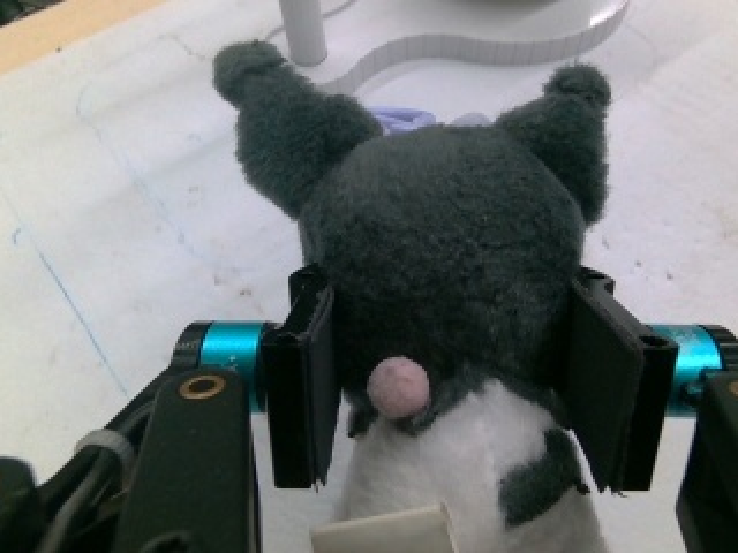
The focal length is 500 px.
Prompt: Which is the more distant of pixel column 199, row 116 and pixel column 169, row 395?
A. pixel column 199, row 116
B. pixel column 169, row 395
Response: A

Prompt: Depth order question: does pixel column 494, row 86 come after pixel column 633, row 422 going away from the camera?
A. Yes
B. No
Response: A

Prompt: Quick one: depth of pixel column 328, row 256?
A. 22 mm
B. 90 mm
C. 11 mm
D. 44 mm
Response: B

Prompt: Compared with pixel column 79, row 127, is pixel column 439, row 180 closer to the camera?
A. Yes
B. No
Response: A

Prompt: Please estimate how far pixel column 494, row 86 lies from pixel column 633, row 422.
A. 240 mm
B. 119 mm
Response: A

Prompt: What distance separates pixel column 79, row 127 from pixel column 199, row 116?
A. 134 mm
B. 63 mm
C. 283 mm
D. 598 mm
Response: B

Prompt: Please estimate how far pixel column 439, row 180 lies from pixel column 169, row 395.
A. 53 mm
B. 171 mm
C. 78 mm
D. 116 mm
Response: A

